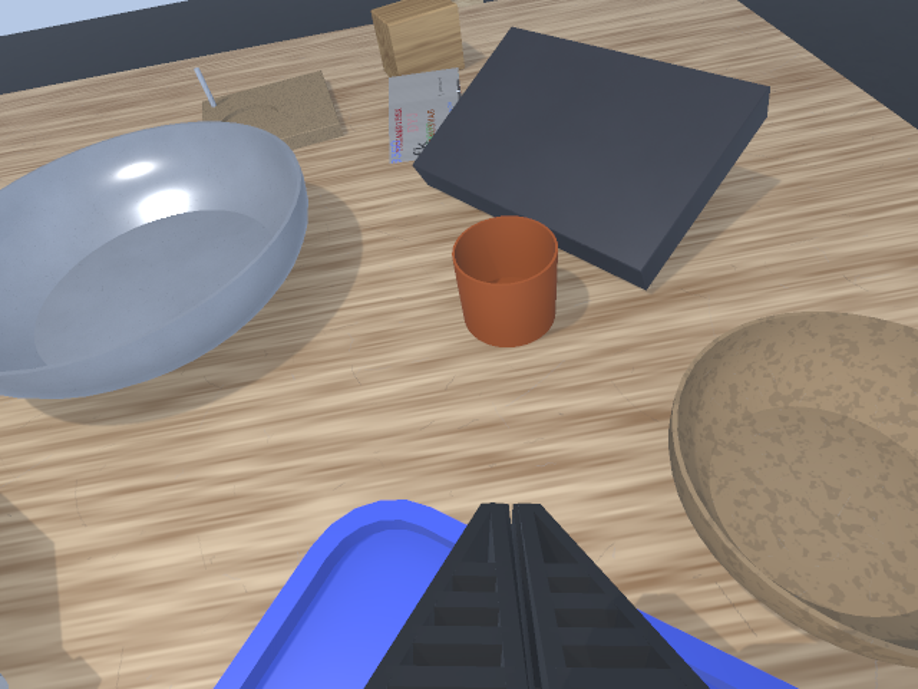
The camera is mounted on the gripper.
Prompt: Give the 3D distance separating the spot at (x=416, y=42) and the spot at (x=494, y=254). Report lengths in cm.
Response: 25.7 centimetres

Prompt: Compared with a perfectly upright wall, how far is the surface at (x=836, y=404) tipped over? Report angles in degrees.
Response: 51 degrees

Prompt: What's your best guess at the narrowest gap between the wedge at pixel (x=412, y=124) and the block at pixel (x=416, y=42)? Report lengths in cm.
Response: 2.6 centimetres

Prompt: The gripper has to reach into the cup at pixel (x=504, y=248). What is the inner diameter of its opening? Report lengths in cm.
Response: 4.6 centimetres

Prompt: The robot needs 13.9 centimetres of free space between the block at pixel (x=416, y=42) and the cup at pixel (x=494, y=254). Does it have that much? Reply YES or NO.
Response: YES

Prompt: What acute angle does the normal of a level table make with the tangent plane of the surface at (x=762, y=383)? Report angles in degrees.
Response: 43 degrees

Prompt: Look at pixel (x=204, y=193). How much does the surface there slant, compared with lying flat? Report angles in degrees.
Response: 37 degrees

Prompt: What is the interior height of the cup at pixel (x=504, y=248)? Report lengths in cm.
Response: 3.9 centimetres

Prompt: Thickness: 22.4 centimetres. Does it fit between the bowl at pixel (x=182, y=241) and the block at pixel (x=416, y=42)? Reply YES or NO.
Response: NO

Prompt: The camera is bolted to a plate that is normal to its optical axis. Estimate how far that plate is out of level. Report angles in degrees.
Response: 41 degrees

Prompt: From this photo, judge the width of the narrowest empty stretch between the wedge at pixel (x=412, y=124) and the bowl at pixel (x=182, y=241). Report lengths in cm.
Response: 7.9 centimetres

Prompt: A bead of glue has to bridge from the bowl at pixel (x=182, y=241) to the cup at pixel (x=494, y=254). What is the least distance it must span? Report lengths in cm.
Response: 8.2 centimetres

